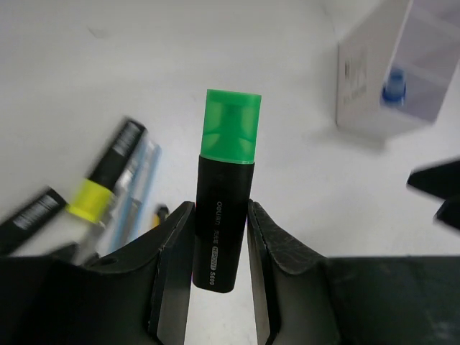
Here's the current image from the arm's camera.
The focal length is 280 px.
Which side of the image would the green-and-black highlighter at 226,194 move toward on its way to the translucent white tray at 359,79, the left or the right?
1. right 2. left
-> 1
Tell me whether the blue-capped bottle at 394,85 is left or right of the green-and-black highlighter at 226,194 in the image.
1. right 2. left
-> 1
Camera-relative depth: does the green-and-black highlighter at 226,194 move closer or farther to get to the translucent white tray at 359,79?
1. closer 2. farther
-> 2
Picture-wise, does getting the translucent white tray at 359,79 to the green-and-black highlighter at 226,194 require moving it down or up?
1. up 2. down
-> 2
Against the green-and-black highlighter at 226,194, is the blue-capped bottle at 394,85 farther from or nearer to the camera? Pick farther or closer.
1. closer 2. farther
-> 2
